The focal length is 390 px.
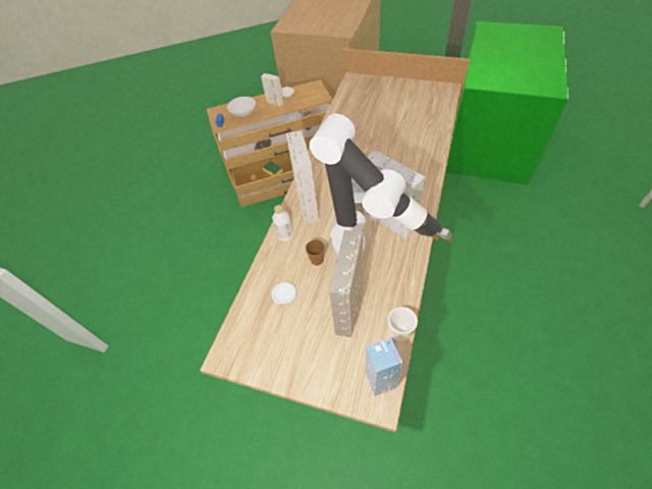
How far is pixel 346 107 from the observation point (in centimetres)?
199.9

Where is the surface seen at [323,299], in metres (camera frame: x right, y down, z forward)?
(-0.009, 0.188, 1.360)

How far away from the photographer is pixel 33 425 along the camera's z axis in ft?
5.97

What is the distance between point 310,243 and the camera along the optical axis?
141.8 cm

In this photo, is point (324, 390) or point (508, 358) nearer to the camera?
point (324, 390)

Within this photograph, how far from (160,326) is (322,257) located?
1150 mm

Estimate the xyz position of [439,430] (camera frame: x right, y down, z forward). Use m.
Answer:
(0.484, 0.792, 1.681)

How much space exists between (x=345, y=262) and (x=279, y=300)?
0.37 m

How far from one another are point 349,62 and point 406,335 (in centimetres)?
157.8

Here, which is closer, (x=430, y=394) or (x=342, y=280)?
(x=342, y=280)

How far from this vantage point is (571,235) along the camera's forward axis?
221.7 cm

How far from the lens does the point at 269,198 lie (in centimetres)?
253.5

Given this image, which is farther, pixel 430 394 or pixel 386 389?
pixel 430 394

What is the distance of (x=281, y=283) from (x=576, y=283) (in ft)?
5.22

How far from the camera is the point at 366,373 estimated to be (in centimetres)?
117.6

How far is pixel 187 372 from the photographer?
75.33 inches

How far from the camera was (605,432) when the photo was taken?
5.349ft
